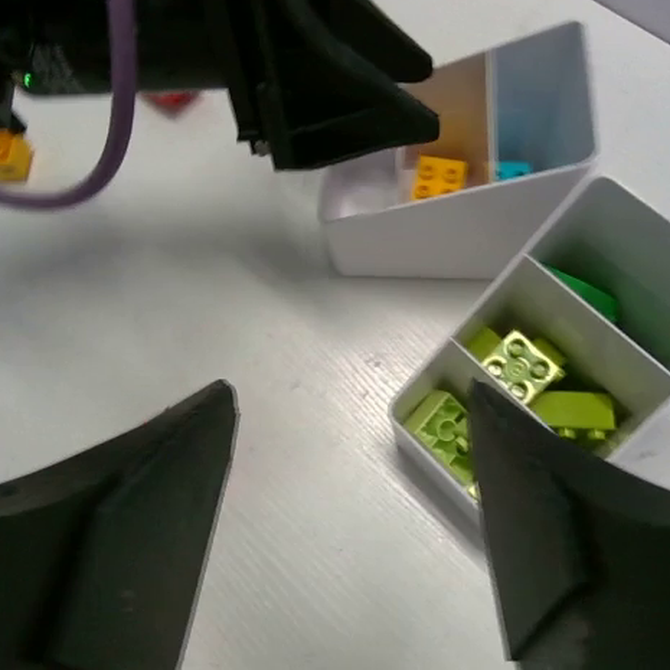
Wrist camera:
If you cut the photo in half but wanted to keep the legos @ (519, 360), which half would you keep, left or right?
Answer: Right.
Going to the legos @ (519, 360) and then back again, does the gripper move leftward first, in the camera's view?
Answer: No.
